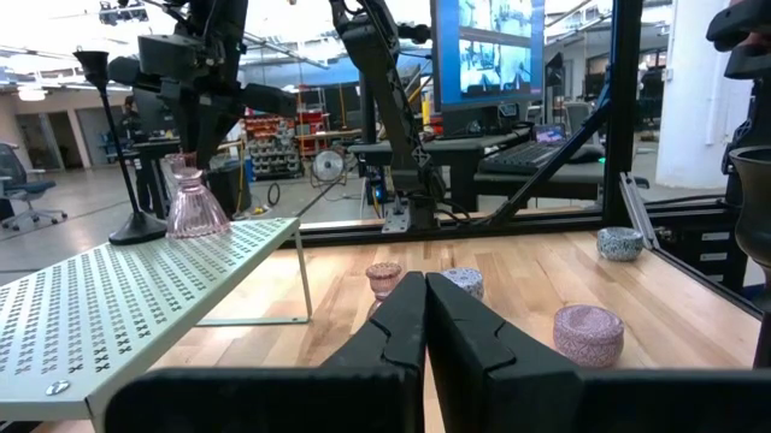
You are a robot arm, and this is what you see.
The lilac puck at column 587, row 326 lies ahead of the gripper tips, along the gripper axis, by 22 cm.
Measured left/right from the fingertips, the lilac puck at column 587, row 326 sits 18 cm right.
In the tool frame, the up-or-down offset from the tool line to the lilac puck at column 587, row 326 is 17 cm down.
